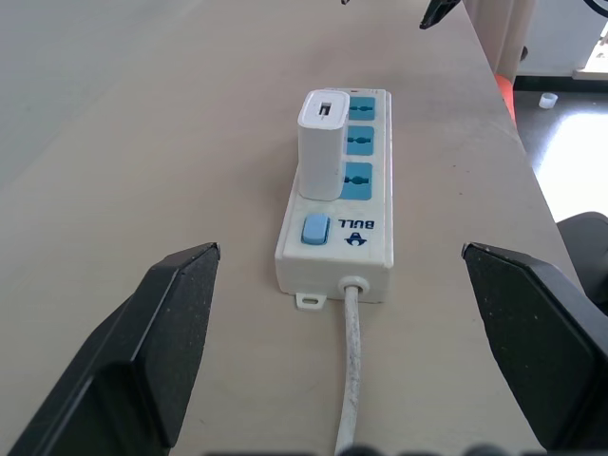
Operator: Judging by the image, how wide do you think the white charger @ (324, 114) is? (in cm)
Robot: 2.2 cm
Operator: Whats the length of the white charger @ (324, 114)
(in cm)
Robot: It comes to about 5.6 cm.
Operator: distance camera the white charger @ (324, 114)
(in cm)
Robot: That's 17.6 cm.
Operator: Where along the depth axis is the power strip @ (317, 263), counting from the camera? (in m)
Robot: Estimated at 0.176 m.
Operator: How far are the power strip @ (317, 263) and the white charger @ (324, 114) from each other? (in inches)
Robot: About 2.8 in.
